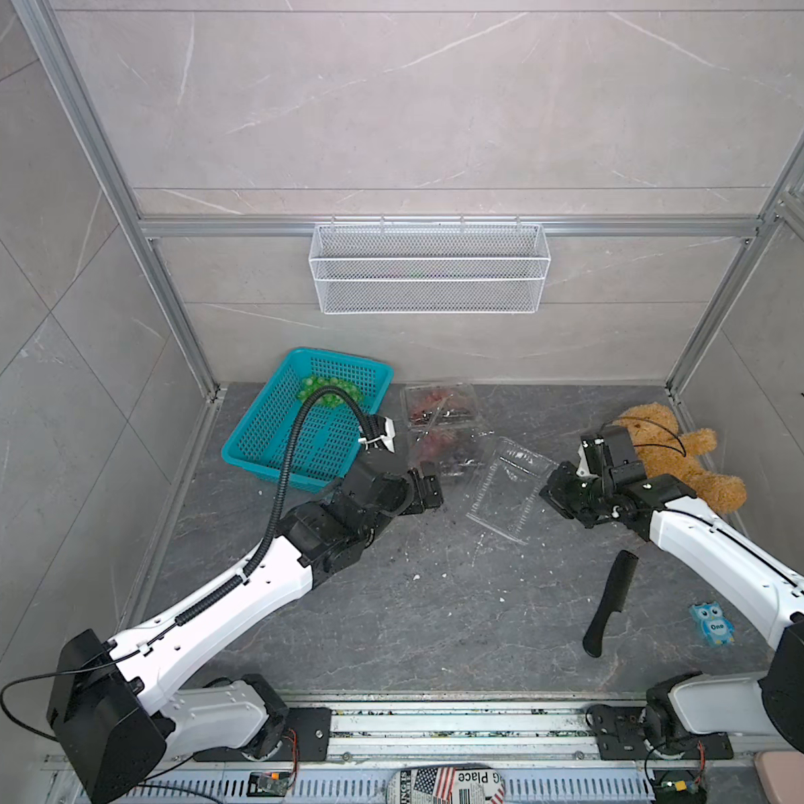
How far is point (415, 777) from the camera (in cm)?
69.1
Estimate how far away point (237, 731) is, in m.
0.603
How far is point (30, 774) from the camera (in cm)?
71.5
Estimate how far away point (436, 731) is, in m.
0.765
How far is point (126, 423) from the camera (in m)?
0.934
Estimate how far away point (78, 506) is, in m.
0.809
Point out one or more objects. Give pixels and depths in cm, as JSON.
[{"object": "red grape bunch", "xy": [444, 409], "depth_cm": 108.4}, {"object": "black knife", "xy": [592, 642], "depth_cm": 84.0}, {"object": "white wire mesh shelf", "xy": [461, 256], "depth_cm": 93.8}]
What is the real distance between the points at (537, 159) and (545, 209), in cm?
9.2
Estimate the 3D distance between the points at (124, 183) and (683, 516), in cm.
103.7
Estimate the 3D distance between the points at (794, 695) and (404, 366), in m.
0.979
